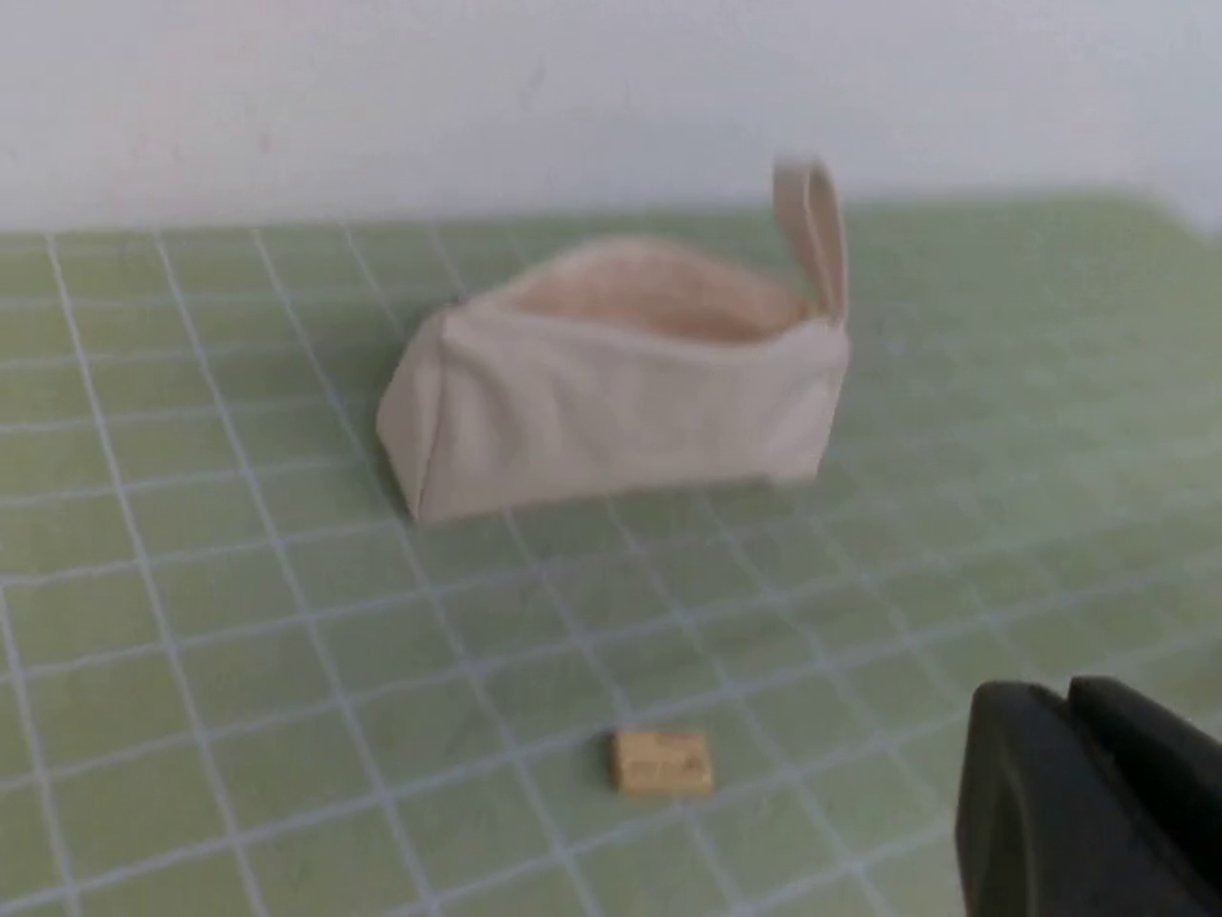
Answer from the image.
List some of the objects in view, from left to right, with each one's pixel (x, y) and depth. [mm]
beige fabric pouch: [611, 365]; 434 mm
small wooden block: [644, 761]; 405 mm

